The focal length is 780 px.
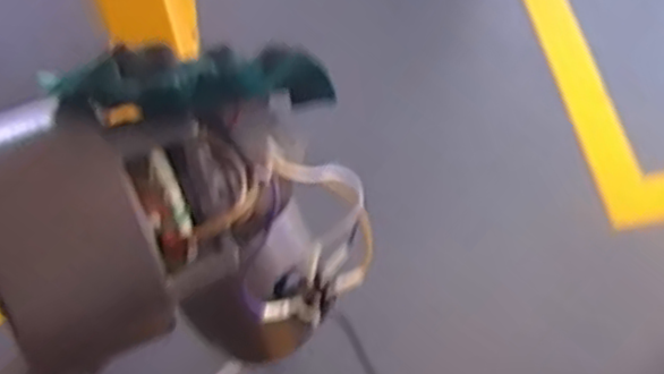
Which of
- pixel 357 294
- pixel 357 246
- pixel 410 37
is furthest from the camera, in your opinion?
pixel 357 294

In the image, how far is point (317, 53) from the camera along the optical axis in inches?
94.68

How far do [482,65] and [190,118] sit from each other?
1948 millimetres

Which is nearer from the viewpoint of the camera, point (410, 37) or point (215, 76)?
point (215, 76)

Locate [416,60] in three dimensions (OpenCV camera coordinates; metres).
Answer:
(0.256, -0.382, 2.355)

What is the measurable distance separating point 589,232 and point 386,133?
0.85m

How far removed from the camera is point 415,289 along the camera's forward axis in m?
2.50

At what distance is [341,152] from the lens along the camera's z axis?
251.3 cm

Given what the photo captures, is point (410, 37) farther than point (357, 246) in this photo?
Yes

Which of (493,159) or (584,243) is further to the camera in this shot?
(493,159)

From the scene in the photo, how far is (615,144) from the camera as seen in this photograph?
5.915 ft

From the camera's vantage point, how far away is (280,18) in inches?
91.56

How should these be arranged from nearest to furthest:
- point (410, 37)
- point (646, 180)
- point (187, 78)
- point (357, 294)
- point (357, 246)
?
1. point (187, 78)
2. point (357, 246)
3. point (646, 180)
4. point (410, 37)
5. point (357, 294)

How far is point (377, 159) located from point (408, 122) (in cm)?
15.3

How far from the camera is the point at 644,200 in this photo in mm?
1705

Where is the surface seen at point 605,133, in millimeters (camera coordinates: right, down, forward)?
(636, -125, 1799)

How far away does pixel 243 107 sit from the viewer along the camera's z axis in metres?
0.48

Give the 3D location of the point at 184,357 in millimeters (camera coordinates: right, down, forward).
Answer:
(-226, 261, 1185)

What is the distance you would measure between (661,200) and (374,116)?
1.00 m

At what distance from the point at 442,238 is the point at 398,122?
390 millimetres

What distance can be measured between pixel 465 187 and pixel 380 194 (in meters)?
0.28

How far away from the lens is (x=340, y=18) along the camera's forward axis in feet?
7.64

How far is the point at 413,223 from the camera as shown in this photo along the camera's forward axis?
246.5 centimetres
